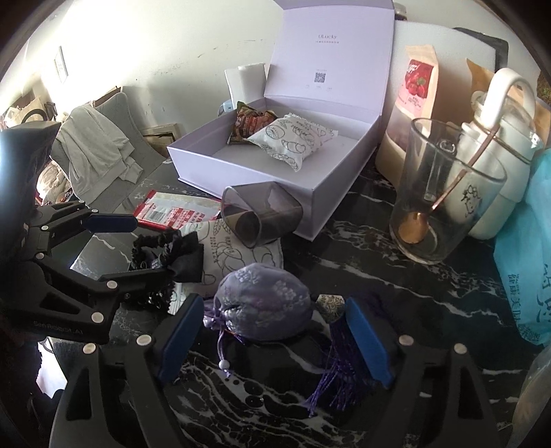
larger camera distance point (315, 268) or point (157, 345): Point (315, 268)
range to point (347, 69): 244 mm
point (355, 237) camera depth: 195 mm
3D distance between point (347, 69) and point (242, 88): 203 mm
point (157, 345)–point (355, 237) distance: 184 mm
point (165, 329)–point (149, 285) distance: 67 mm
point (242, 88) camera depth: 336 mm
